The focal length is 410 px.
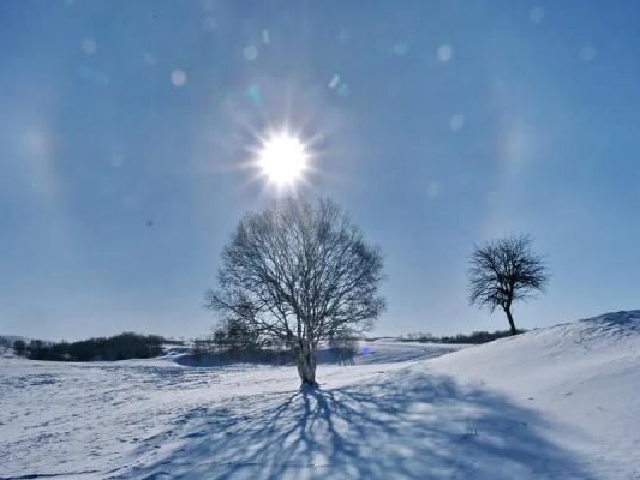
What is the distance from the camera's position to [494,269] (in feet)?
111

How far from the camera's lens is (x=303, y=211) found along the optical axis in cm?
2084

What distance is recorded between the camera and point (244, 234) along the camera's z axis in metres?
20.6

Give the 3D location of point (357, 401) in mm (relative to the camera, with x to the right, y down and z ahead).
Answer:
(1140, 4970, 12518)

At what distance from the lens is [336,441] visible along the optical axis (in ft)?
27.2

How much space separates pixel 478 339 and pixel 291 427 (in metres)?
65.5

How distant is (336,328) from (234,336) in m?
4.96

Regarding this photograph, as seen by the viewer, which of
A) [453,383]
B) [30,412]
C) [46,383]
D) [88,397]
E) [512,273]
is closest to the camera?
[453,383]

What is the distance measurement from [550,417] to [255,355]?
52.9ft

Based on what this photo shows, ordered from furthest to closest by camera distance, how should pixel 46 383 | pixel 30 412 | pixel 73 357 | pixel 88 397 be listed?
pixel 73 357, pixel 46 383, pixel 88 397, pixel 30 412

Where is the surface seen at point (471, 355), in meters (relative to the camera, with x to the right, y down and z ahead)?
(5.61, 4.32, 15.17)

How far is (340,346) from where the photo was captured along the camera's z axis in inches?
834

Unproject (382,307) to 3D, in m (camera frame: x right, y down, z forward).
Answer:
(3.16, 3.46, 20.67)

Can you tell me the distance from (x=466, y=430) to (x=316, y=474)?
2.85m

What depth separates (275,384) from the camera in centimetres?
2294

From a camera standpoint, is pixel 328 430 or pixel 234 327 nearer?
pixel 328 430

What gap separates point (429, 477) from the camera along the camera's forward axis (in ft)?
18.5

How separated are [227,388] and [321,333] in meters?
7.15

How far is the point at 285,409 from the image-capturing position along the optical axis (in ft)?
42.5

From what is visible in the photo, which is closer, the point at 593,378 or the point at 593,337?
the point at 593,378

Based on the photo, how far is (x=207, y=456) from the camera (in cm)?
840

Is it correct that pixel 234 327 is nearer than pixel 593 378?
No

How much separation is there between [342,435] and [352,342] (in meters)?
12.5
